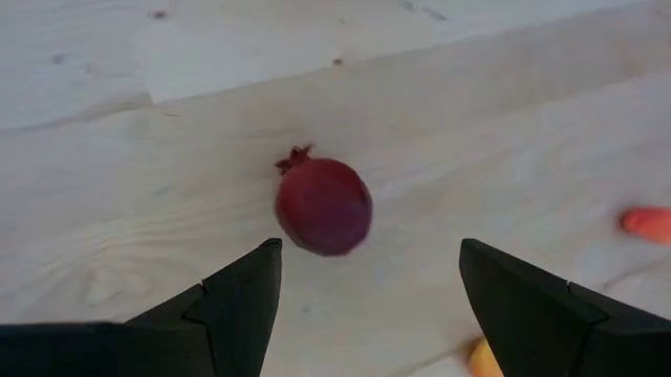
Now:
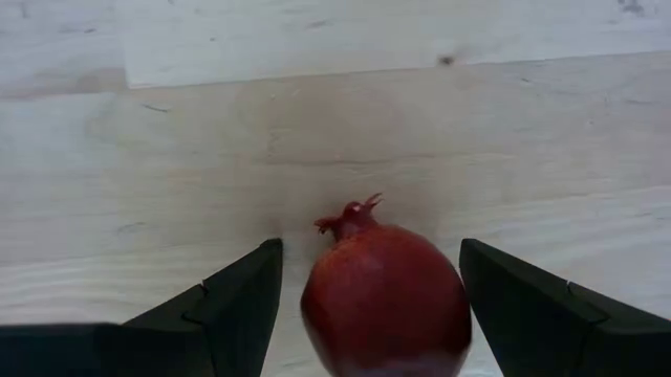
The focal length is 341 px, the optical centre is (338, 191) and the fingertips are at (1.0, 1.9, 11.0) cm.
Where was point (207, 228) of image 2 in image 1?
[211, 185]
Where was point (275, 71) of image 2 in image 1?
[239, 82]
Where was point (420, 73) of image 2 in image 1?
[324, 71]
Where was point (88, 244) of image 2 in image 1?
[133, 208]
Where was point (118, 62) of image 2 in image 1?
[144, 88]
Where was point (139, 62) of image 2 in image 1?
[157, 87]
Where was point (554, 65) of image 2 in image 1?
[404, 55]
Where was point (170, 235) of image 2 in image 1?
[188, 192]
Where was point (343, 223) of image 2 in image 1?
[291, 161]
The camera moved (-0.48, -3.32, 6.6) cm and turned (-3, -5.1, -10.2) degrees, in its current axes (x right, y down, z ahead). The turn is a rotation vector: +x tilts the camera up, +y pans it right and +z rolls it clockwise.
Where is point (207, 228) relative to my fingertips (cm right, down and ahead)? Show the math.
Same point in image 1: (211, 185)
Lens distortion: small
With the camera's turn undone = (211, 185) rotated by (3, 5.1, 10.2) degrees = (248, 148)
Disparity in y = 148 - 228 = -80 px
Pixels from centre = 148 - 191 = -43 px
Depth = (focal length × move down - pixels from centre × move ahead) / disparity = (341 × (-3.32) - (-43) × 6.6) / (-80) = (-1132.12 - (-283.8)) / (-80) = -848.32 / (-80) = 10.6 cm
Right of the camera = (x - centre x) × depth / focal length = (207 - 338) × 10.6 / 341 = -4.1 cm
Down from the camera = (y - centre y) × depth / focal length = (228 - 191) × 10.6 / 341 = 1.2 cm
Offset = (right, down, depth) - fingertips = (-4.1, 1.2, 10.6) - (1.0, 1.9, 11.0) = (-5.1, -0.7, -0.4) cm
If I closed now, would that point be between the fingertips? no
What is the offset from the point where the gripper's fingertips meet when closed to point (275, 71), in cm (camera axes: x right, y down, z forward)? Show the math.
Same point in image 1: (239, 82)
Lens distortion: small
With the camera's turn undone = (239, 82) rotated by (3, 5.1, 10.2) degrees = (292, 51)
Disparity in y = 51 - 71 = -20 px
Pixels from centre = 51 - 191 = -140 px
Depth = (focal length × move down - pixels from centre × move ahead) / disparity = (341 × (-3.32) - (-140) × 6.6) / (-20) = (-1132.12 - (-924)) / (-20) = -208.12 / (-20) = 10.4 cm
Right of the camera = (x - centre x) × depth / focal length = (275 - 338) × 10.4 / 341 = -1.9 cm
Down from the camera = (y - centre y) × depth / focal length = (71 - 191) × 10.4 / 341 = -3.7 cm
Offset = (right, down, depth) - fingertips = (-1.9, -3.7, 10.4) - (1.0, 1.9, 11.0) = (-2.9, -5.6, -0.6) cm
If I closed now, would that point be between the fingertips? no
